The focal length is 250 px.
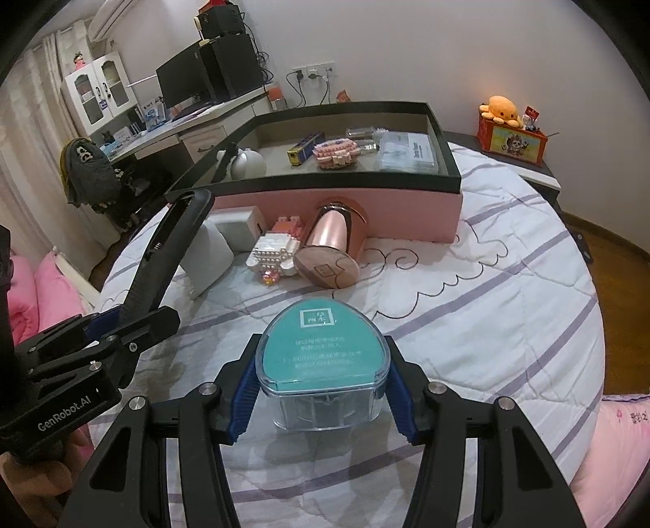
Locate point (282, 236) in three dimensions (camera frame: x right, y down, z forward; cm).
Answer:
(-2.8, -3.1, 18.7)

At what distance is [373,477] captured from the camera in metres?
0.094

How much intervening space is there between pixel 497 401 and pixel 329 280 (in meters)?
0.130

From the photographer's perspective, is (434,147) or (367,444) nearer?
(367,444)

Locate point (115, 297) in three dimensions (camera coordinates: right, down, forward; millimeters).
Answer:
(-241, 22, 221)

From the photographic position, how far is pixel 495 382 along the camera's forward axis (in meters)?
0.109

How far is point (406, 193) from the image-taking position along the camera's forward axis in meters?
0.159

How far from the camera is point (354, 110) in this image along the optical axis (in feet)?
1.016

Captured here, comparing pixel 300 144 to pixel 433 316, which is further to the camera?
pixel 300 144

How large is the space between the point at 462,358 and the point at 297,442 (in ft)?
0.344

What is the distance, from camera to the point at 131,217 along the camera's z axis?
1.480 m

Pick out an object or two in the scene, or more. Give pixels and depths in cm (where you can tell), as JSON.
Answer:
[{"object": "white folded cloth", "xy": [212, 255], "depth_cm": 18.3}, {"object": "box", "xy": [406, 215], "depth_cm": 17.3}, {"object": "teal-lidded clear plastic case", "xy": [320, 358]}, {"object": "white block", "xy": [239, 232], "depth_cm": 20.2}, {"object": "rose-gold cup", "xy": [333, 247], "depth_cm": 15.2}, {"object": "pearl-and-brick toy", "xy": [275, 252], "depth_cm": 18.0}]

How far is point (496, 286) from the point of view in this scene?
14.6cm

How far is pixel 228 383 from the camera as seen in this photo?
0.080m

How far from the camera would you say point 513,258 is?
0.156m

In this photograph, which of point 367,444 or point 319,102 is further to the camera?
point 319,102

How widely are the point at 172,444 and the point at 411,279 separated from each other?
0.665 ft

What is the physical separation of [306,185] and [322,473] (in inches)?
7.35
